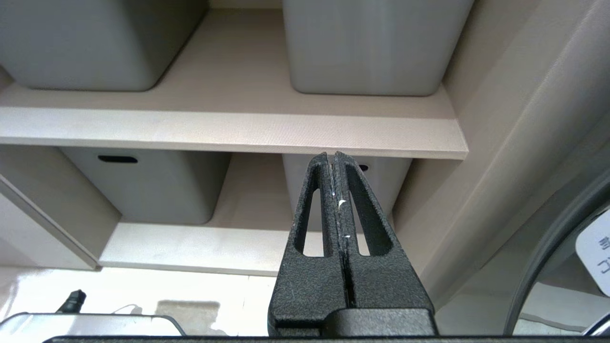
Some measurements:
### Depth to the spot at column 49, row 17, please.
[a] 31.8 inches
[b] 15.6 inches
b

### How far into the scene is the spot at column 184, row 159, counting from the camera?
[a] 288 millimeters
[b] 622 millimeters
b

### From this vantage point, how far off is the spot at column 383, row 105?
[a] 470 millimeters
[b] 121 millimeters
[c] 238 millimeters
a

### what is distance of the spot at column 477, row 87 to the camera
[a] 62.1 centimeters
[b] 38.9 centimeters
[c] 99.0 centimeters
b

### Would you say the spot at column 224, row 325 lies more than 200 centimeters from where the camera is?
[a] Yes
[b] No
b

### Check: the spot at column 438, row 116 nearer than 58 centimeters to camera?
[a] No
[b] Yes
b

